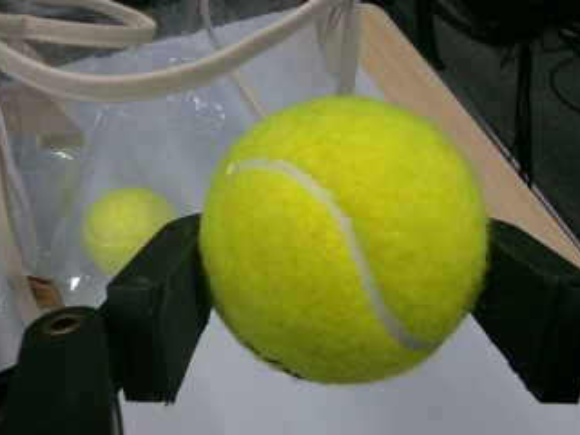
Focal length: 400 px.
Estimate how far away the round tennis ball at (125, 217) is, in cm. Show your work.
True size ~ 5.8 cm
Endpoints: (89, 253), (151, 192)
Size in pixels = sqrt((151 - 89)**2 + (253 - 192)**2) = 87 px
Distance = focal length * true size / size in pixels = 400 * 5.8 / 87 = 26.7 cm
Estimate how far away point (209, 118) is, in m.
0.386
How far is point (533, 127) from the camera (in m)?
1.295
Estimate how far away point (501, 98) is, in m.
1.341
